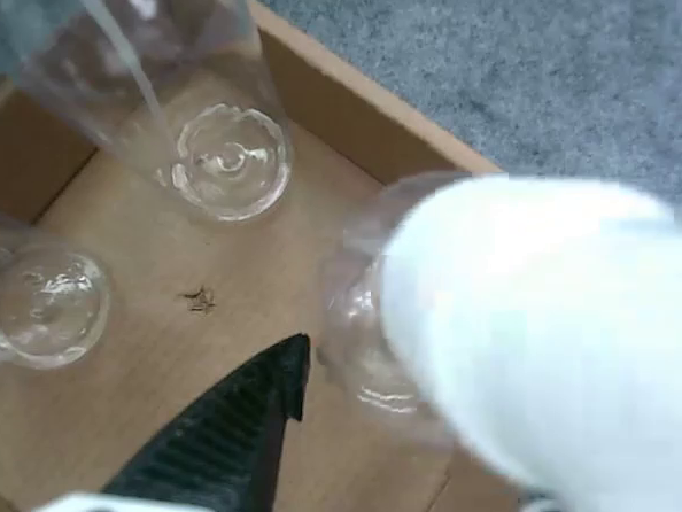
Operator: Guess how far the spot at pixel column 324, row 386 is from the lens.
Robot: 15.4 centimetres
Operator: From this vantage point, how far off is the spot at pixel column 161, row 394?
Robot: 15.5 centimetres
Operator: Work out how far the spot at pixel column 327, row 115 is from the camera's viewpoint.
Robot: 14.9 centimetres
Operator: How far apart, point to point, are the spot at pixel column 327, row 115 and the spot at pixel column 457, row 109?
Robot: 4.8 centimetres
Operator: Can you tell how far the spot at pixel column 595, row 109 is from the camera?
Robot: 16.8 centimetres
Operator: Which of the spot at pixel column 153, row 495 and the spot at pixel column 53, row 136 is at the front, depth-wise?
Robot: the spot at pixel column 153, row 495
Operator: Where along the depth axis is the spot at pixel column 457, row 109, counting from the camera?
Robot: 17.0 centimetres
